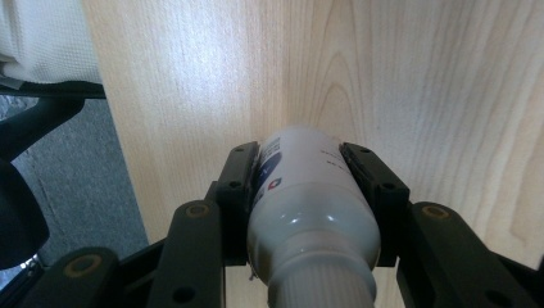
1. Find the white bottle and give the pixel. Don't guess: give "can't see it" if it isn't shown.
(308, 212)
